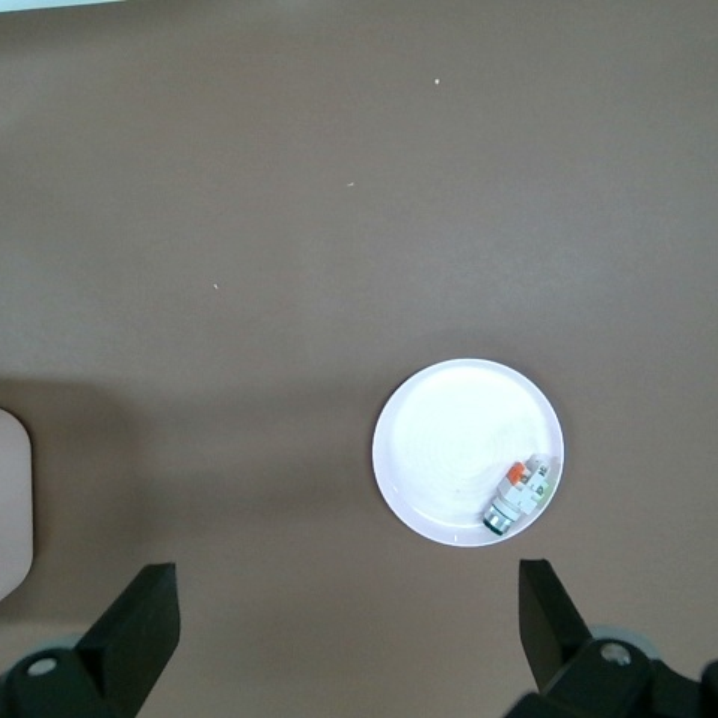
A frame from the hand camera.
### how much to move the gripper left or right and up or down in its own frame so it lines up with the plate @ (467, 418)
0.094 metres right, 0.043 metres down

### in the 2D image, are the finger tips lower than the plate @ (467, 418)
yes

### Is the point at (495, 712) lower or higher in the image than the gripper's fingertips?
lower

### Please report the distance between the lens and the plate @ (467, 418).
approximately 0.570 metres

